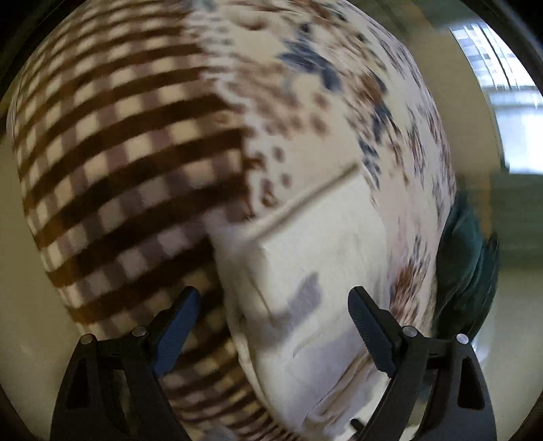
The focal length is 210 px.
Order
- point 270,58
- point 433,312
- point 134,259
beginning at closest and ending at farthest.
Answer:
point 134,259
point 270,58
point 433,312

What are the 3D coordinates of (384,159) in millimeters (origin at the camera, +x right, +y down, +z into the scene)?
(160, -102, 258)

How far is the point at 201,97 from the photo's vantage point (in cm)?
10.8

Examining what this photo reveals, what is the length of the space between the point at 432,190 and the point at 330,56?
530 millimetres

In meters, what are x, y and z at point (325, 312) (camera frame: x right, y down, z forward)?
(0.043, 0.068, 0.159)

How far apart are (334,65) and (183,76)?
20.4cm

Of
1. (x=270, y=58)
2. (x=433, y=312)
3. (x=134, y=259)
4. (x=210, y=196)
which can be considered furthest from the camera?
(x=433, y=312)

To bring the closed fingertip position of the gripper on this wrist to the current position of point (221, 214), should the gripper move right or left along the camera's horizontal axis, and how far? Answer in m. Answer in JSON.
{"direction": "left", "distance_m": 0.031}

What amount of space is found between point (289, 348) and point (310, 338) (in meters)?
0.025

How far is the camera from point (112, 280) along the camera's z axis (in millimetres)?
86

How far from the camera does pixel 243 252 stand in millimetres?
116

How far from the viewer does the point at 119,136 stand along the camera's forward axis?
82 mm

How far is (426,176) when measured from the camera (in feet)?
1.472

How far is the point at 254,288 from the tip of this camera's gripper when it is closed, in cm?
1.7

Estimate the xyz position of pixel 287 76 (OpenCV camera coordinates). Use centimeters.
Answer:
(1.3, -13.9, 14.9)

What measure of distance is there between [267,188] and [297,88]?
0.105 m

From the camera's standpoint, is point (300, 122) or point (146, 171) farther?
point (300, 122)

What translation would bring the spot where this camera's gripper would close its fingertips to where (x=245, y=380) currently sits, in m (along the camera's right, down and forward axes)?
(-0.022, 0.087, 0.005)

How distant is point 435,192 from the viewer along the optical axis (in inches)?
20.95

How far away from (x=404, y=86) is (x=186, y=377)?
0.772 meters

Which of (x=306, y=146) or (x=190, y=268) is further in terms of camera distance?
(x=306, y=146)

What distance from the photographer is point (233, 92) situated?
12.0cm

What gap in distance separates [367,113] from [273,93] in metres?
0.173

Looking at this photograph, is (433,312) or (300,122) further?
(433,312)

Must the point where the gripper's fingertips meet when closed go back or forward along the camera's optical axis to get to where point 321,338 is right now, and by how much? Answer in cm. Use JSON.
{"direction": "forward", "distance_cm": 3.3}

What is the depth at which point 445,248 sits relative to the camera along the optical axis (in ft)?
1.845

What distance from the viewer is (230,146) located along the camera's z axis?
0.122 m
